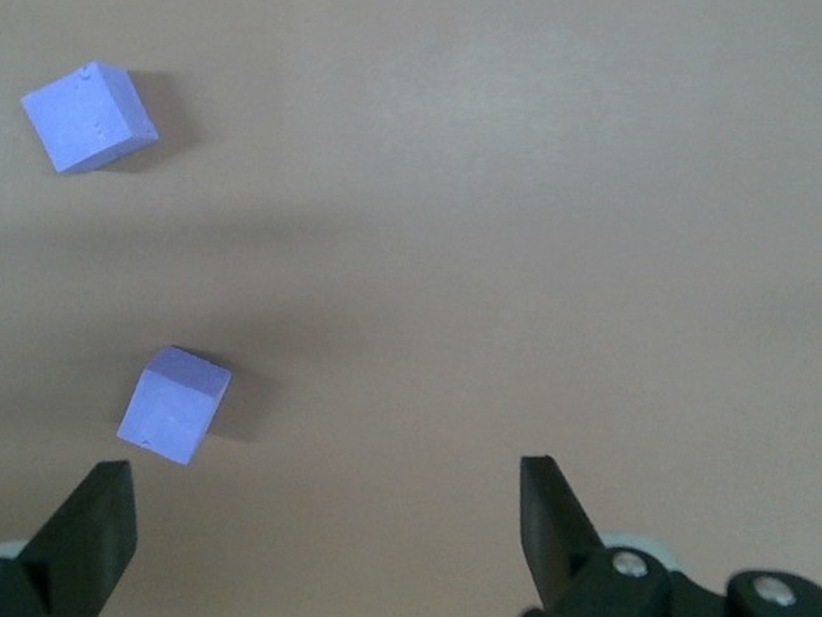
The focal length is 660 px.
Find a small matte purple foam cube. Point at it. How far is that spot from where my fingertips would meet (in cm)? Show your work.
Where the fingertips would meet: pixel (329, 466), depth ≈ 16.4 cm
Small matte purple foam cube: pixel (182, 386), depth ≈ 48.7 cm
Ahead = object depth − fingertip depth = 48.7 − 16.4 = 32.3 cm
Right of the fingertips ≈ -13.0 cm
Down from the fingertips ≈ 5.9 cm
Straight-line distance = √(ahead² + right² + down²) = √(32.3² + (-13.0)² + 5.9²) = 35.3 cm
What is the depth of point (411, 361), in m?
0.549
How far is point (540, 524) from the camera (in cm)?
13.1
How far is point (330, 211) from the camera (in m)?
0.535
